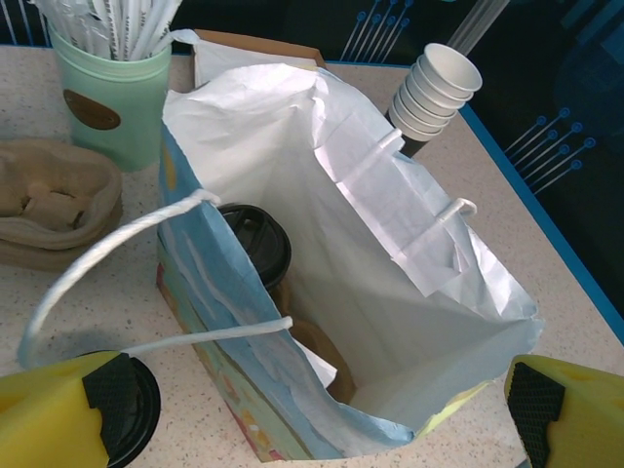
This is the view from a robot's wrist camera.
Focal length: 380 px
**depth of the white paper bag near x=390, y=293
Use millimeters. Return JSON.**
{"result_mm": 289}

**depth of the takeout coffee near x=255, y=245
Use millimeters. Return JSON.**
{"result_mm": 323}

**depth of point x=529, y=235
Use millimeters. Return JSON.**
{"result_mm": 689}

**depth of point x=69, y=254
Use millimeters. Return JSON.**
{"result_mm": 318}

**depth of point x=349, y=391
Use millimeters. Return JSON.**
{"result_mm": 388}

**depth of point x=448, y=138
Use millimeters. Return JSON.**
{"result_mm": 751}

